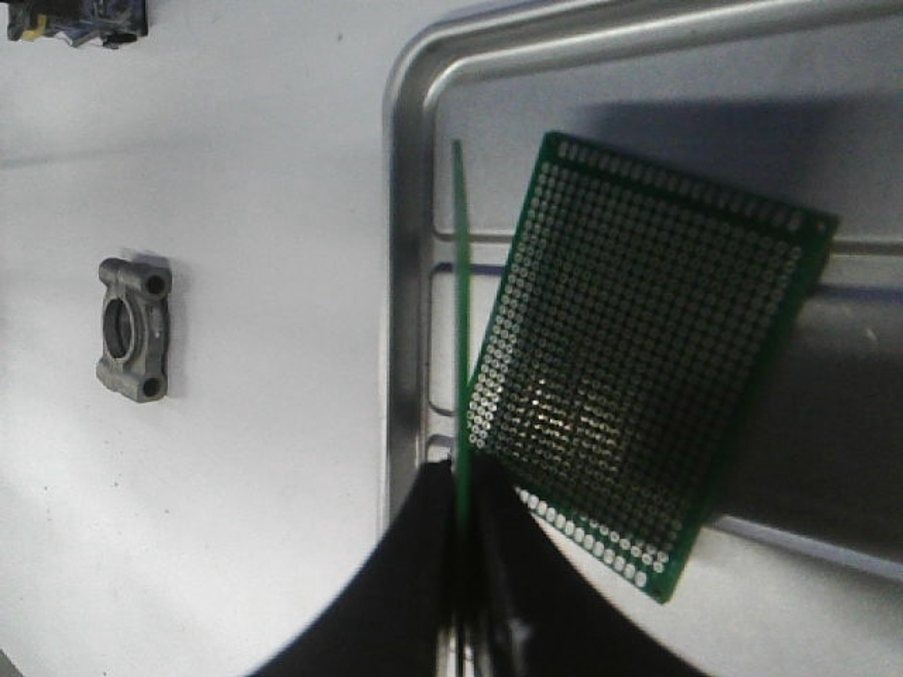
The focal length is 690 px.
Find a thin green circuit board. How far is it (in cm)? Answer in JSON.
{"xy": [656, 282], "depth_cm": 13.5}
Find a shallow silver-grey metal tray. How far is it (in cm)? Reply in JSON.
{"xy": [772, 98], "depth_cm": 12.1}
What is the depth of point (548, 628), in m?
0.068
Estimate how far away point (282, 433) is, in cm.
22.8
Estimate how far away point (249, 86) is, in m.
0.226
